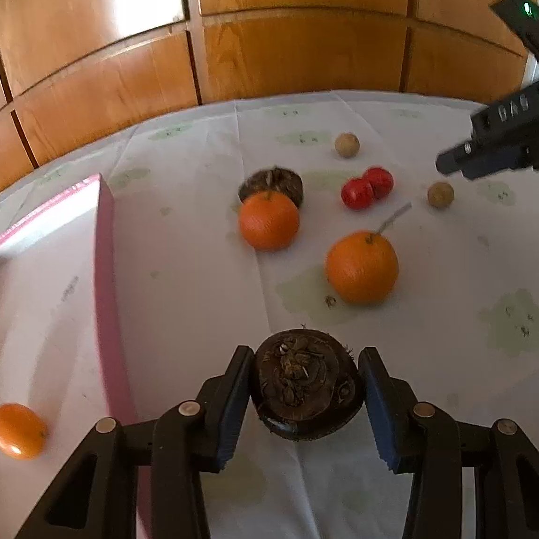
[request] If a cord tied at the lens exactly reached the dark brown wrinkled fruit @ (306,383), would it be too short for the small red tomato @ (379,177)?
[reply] yes
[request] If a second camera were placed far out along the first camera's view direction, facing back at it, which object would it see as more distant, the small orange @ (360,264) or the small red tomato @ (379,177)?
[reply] the small orange
